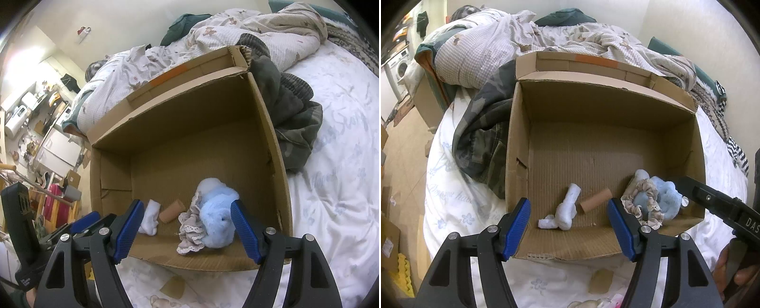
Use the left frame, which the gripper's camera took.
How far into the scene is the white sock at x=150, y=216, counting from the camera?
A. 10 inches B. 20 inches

A. 10 inches

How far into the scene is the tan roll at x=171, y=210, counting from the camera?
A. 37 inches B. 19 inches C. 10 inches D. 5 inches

C. 10 inches

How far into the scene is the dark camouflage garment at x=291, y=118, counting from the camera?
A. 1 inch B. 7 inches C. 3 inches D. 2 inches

B. 7 inches

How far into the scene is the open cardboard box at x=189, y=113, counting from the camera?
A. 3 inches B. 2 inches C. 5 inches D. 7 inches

D. 7 inches

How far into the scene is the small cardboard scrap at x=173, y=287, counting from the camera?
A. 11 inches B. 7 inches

B. 7 inches

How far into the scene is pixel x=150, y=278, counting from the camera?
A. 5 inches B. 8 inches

B. 8 inches

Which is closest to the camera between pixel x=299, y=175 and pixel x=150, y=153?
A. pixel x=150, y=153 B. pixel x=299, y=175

B. pixel x=299, y=175

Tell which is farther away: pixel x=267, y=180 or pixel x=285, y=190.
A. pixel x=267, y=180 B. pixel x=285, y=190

A. pixel x=267, y=180

